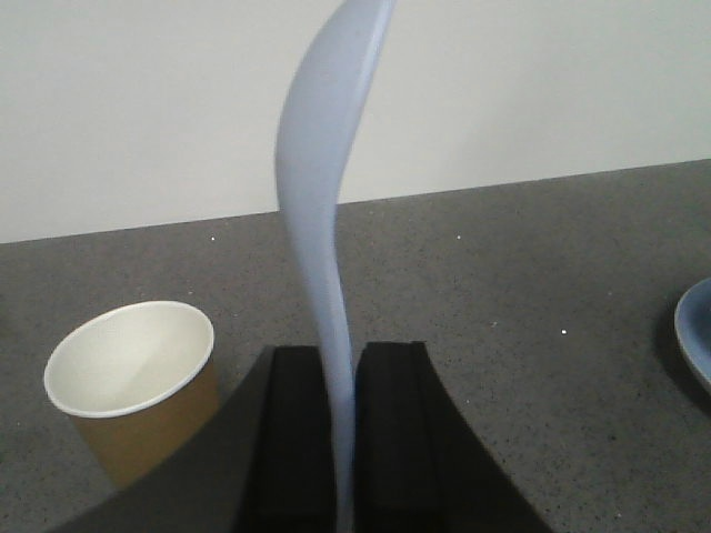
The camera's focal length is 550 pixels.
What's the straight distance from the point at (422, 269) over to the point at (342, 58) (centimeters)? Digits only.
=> 49.9
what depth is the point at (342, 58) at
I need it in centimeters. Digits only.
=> 8.6
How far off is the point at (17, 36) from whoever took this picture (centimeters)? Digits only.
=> 56.5
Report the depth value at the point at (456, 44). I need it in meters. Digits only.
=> 0.631
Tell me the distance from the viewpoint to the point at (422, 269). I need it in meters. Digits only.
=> 0.575
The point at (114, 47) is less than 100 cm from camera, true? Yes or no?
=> Yes
